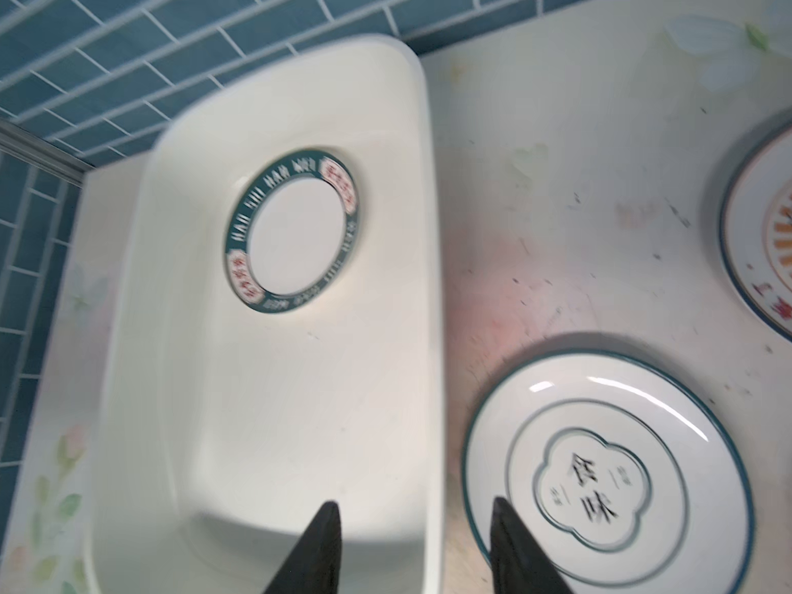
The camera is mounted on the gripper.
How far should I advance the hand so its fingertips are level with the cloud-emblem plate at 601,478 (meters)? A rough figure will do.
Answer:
0.12 m ahead.
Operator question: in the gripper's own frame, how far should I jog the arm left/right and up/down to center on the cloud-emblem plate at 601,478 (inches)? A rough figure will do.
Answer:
You'd move 6 in to the right and 5 in down.
